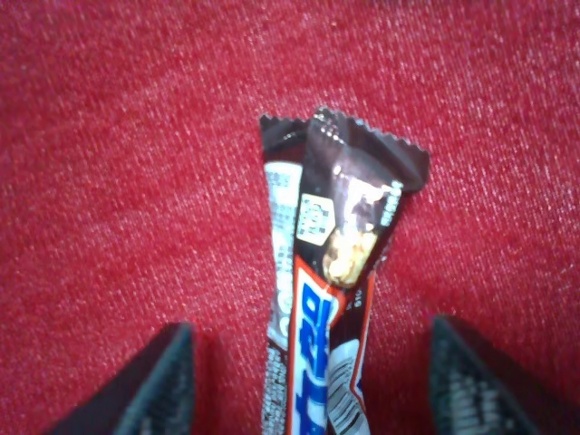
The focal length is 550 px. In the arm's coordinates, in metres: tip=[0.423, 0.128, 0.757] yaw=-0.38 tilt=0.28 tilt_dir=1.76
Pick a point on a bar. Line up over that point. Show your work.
Bar: pixel (332, 300)
Spot straight below the gripper: (303, 355)
Error right in the picture ≈ 0.006 m
Error up in the picture ≈ 0.014 m
Picture right, in the arm's axes = (cos(yaw), sin(yaw)) = (cos(-0.38), sin(-0.38)) = (0.929, -0.371)
Picture up, in the arm's axes = (-sin(yaw), cos(yaw)) = (0.371, 0.929)
Move = error right · picture right + error up · picture up = 0.006 · (0.929, -0.371) + 0.014 · (0.371, 0.929) = (0.011, 0.011) m
Goal = tip + move = (0.423, 0.128) + (0.011, 0.011) = (0.434, 0.139) m
Distance to move = √(0.011² + 0.011²) = 0.016 m
Already lined up (within 0.02 m)? 0.016 < 0.02, so yes
